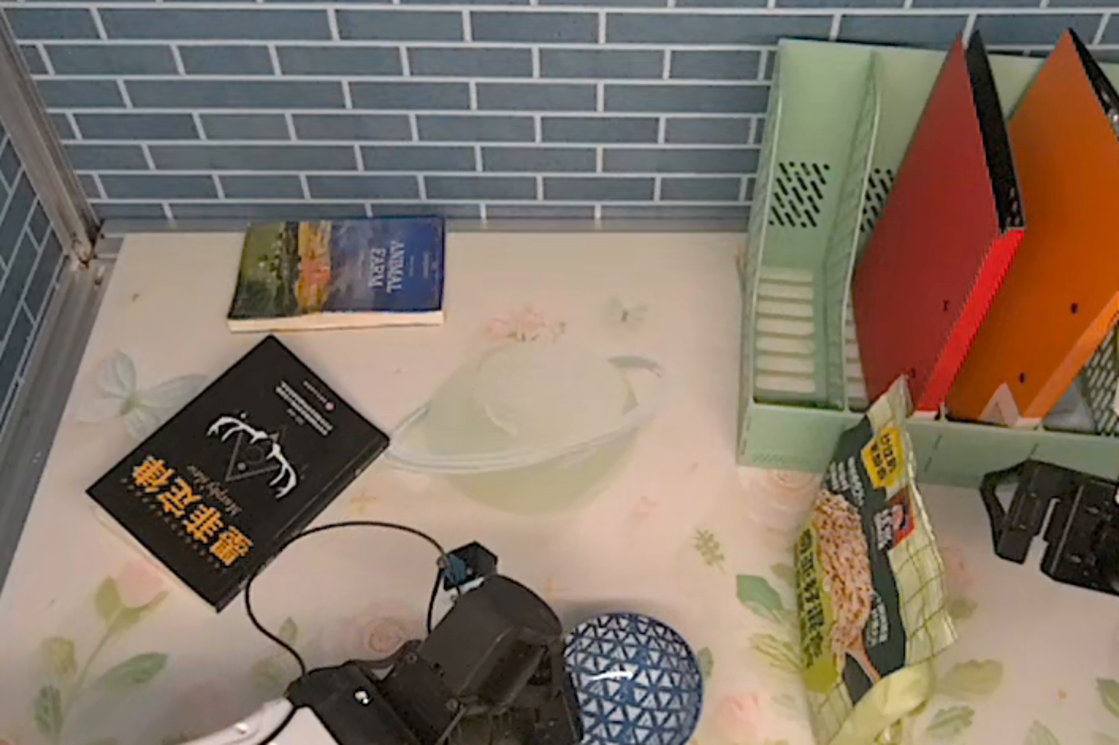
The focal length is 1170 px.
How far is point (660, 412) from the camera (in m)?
1.082
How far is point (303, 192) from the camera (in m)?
1.237
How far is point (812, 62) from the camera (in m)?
1.017
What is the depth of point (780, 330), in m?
1.149
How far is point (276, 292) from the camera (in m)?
1.161
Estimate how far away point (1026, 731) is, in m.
0.896
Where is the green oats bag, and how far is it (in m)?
(874, 625), 0.810 m
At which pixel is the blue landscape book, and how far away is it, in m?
(295, 273), 1.179 m
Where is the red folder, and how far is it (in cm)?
(947, 270), 83.9 cm
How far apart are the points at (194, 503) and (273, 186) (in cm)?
38.9
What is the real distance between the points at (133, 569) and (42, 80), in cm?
48.7
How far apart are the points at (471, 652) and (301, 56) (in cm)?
66.5
